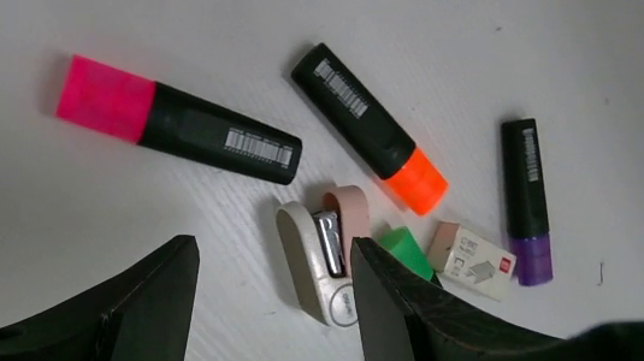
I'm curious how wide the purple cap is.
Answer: I'd say 2.1 cm.
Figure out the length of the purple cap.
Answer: close to 3.1 cm
